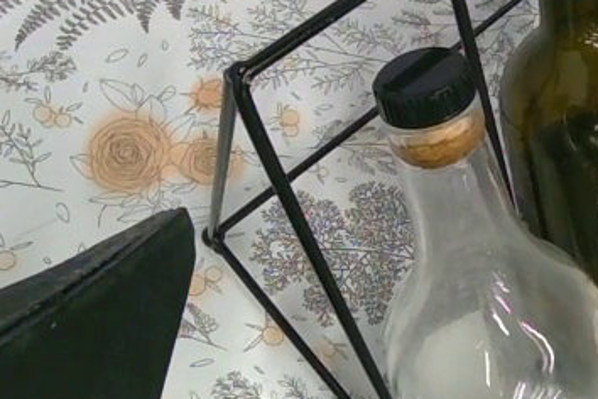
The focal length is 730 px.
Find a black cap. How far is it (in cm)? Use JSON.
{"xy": [423, 88], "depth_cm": 19.8}
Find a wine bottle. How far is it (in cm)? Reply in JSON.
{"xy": [502, 338], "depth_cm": 24.8}
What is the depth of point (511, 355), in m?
0.250
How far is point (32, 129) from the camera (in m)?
0.373
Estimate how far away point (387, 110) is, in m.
0.203
